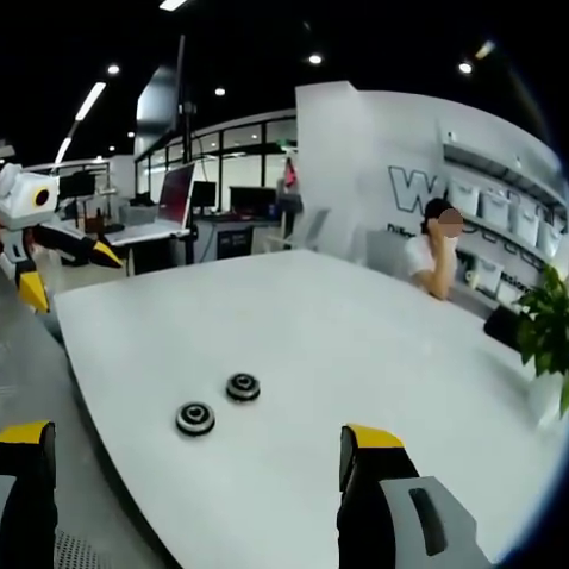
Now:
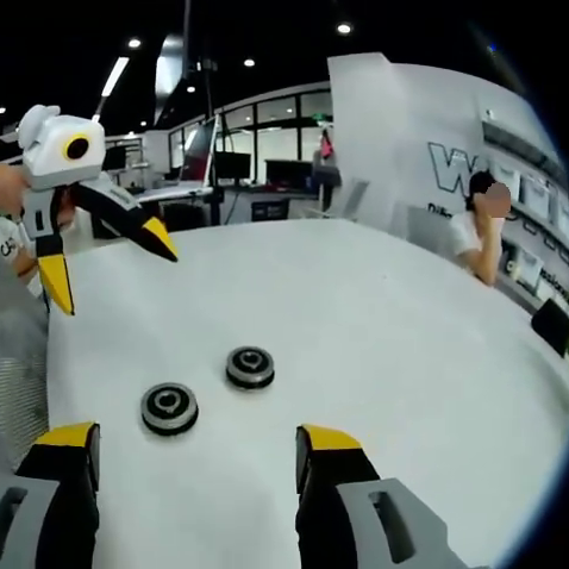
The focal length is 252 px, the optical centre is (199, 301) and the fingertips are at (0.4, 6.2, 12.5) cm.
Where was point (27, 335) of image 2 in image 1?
[46, 359]
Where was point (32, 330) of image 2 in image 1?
[51, 356]
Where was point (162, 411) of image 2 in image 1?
[192, 420]
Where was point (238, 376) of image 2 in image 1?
[236, 393]
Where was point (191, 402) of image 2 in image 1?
[210, 412]
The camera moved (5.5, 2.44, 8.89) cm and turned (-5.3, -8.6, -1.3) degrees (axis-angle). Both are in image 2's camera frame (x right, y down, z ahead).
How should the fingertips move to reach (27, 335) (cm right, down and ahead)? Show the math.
In image 1: (46, 359)
Lens distortion: too large to triangulate
Depth by eye ≈ 25.4 cm
Right of the camera ≈ -20.9 cm
Down from the camera ≈ 4.1 cm
From the fingertips = (right, down, depth) - fingertips = (-20.9, 4.1, 25.4) - (0.4, 6.2, 12.5) = (-21.3, -2.1, 12.9) cm
Between the fingers? no
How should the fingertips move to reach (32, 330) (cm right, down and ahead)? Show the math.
In image 1: (51, 356)
Lens distortion: too large to triangulate
Depth by eye ≈ 26.9 cm
Right of the camera ≈ -21.3 cm
Down from the camera ≈ 3.7 cm
From the fingertips = (right, down, depth) - fingertips = (-21.3, 3.7, 26.9) - (0.4, 6.2, 12.5) = (-21.7, -2.5, 14.4) cm
Between the fingers? no
